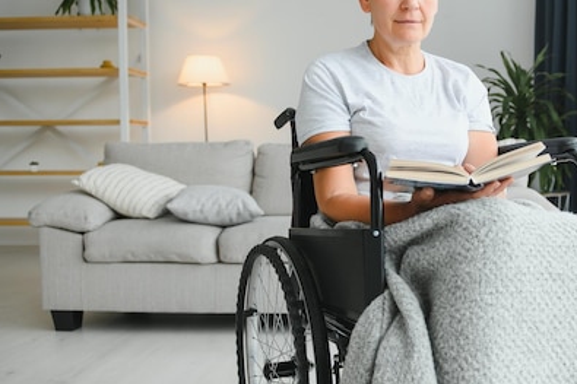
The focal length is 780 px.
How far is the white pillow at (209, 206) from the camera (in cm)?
303.1
